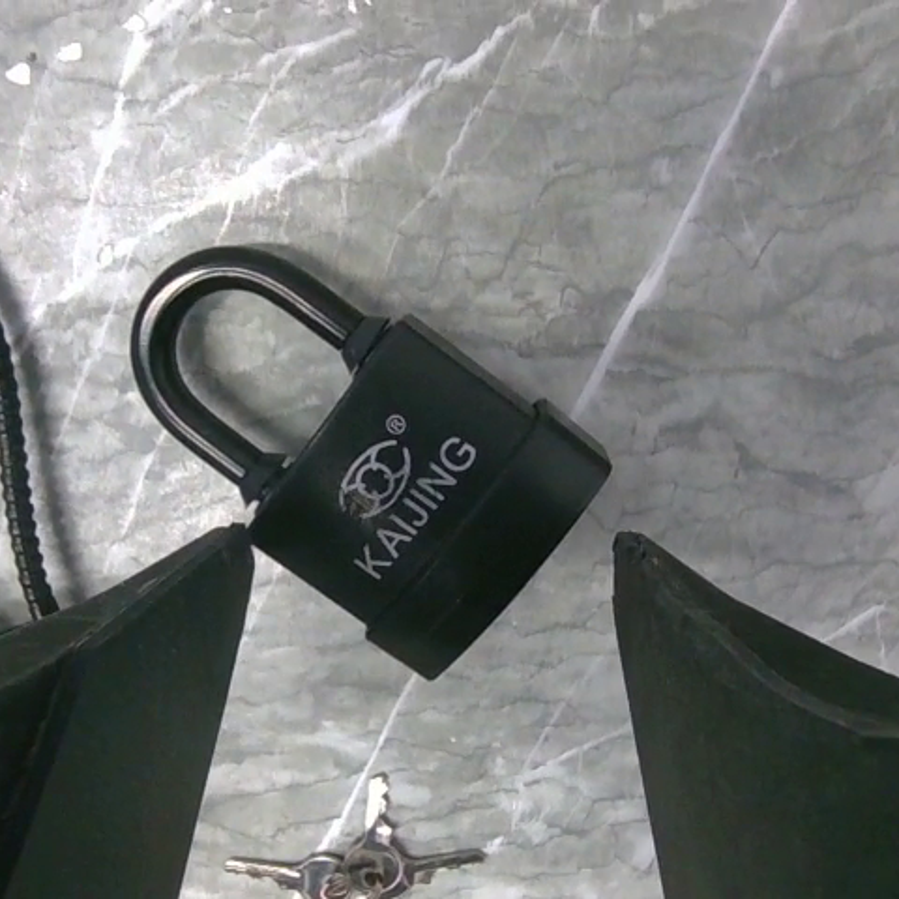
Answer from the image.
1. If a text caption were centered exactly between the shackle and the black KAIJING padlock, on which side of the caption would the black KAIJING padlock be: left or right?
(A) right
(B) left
A
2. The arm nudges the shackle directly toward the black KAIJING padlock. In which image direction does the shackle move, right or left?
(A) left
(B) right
B
